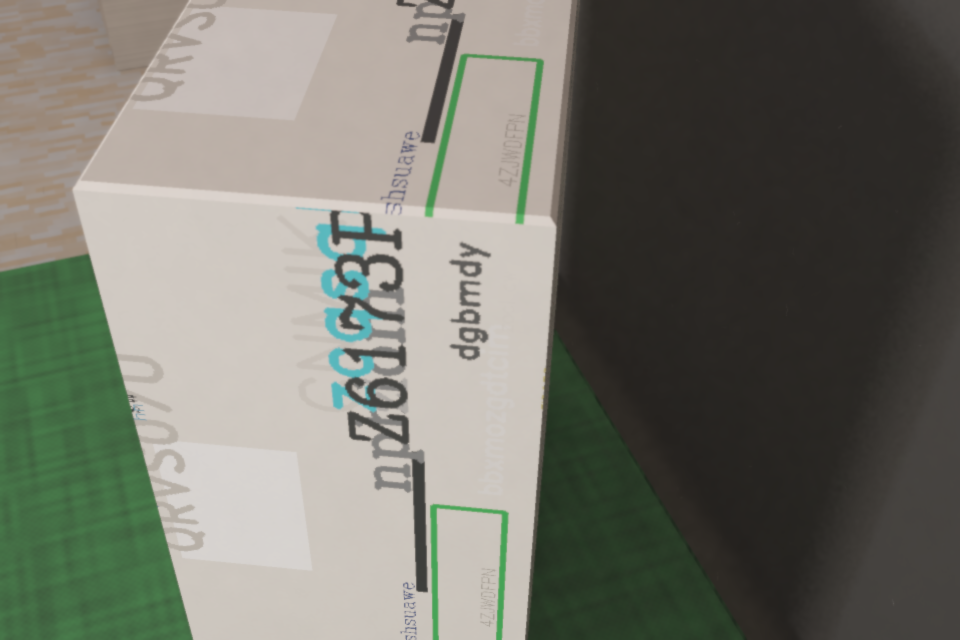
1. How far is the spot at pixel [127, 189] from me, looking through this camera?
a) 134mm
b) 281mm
a)
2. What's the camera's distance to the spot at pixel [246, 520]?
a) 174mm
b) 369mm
a)
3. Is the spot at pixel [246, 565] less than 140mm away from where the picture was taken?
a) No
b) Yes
a)
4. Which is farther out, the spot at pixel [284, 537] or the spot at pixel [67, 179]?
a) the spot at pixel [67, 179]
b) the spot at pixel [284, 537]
a)
